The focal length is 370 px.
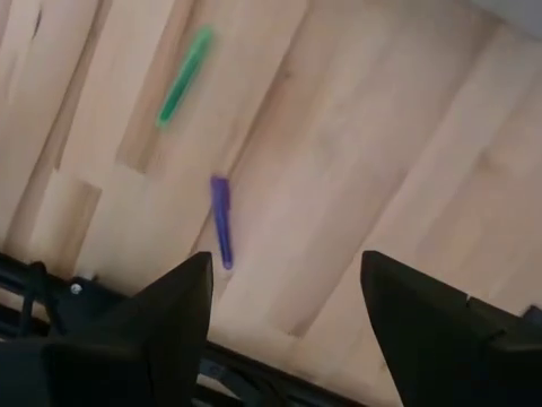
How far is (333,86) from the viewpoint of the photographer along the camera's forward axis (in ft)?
0.97

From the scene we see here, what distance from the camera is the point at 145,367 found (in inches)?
2.21

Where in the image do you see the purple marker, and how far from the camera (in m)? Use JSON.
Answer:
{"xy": [221, 221], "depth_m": 0.319}

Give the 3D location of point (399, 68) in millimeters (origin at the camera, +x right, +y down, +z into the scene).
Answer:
(101, -106, 291)

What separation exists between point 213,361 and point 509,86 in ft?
1.15

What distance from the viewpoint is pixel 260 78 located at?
0.956ft

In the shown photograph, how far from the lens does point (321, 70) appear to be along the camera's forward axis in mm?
290

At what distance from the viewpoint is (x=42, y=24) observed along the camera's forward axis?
10.87 inches

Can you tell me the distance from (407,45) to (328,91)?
0.07m

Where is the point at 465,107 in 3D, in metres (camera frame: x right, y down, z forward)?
(0.158, -0.077, 0.301)

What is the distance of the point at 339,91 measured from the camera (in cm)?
29.5

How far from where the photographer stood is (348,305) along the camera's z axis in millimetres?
354

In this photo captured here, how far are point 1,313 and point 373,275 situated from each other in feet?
1.21

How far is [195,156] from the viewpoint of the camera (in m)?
0.31

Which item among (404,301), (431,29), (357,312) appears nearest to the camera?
(404,301)

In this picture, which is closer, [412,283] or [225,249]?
[412,283]

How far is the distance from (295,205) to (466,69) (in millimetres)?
173
